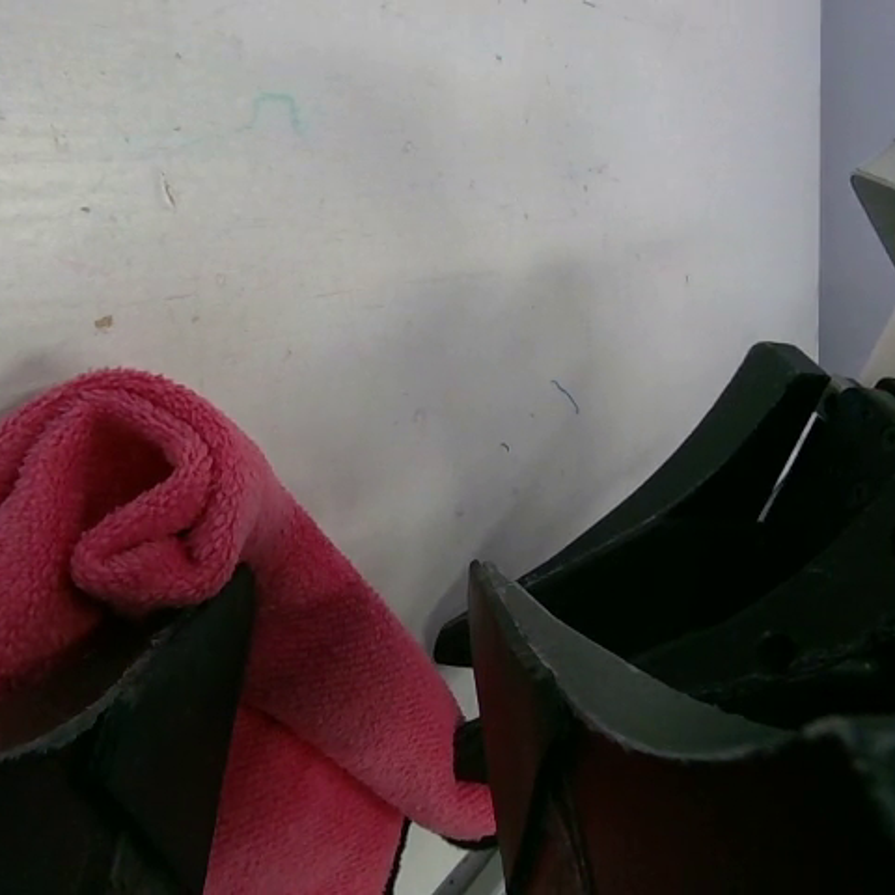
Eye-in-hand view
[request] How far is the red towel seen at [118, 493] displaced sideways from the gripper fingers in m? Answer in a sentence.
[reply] My estimate is 0.04 m to the left.
